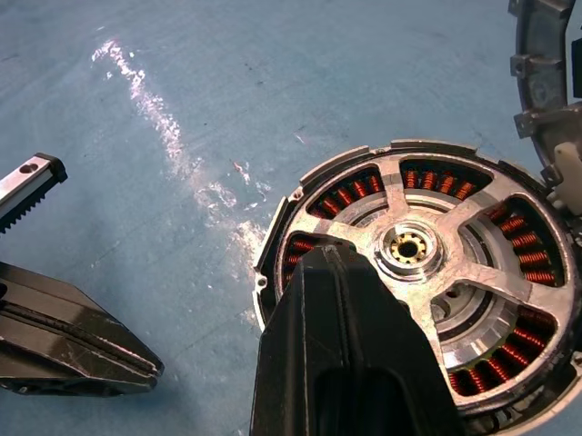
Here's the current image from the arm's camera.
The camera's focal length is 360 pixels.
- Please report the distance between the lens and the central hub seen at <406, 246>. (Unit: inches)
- 4.5in.
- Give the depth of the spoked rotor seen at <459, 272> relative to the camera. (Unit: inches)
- 4.1in.
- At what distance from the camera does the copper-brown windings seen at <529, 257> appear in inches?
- 4.2in.
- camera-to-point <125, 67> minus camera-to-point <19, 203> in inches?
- 5.5in.
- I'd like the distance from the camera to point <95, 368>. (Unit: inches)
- 4.5in.
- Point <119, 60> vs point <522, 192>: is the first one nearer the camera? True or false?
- False.
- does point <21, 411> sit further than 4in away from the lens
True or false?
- True.
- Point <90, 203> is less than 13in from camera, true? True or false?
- True.
